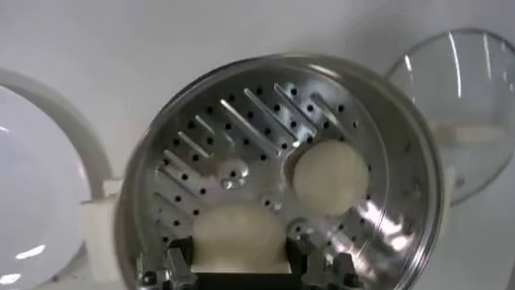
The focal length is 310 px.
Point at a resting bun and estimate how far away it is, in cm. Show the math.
Location: (331, 177)
Opposite edges: (305, 204), (357, 151)
Apparent size = √((357 - 305)² + (204 - 151)²) = 74 px
Real size ≈ 7.3 cm
Depth = focal length · real size / apparent size = 310 · 7.3 / 74 = 30.6 cm
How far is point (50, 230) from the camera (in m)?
0.454
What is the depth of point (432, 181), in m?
0.277
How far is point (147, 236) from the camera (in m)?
0.334
